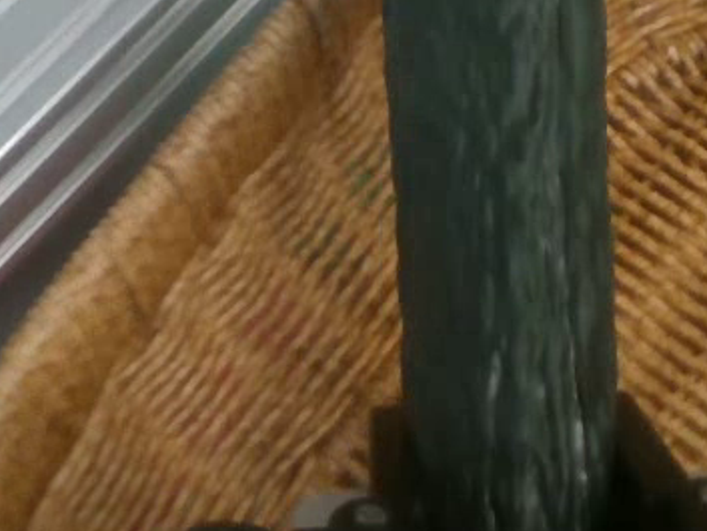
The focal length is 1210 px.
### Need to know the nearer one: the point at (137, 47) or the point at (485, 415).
Closer: the point at (485, 415)

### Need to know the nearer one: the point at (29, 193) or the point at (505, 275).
Closer: the point at (505, 275)

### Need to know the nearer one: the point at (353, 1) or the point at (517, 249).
Closer: the point at (517, 249)

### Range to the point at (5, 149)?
Its depth is about 30.9cm.

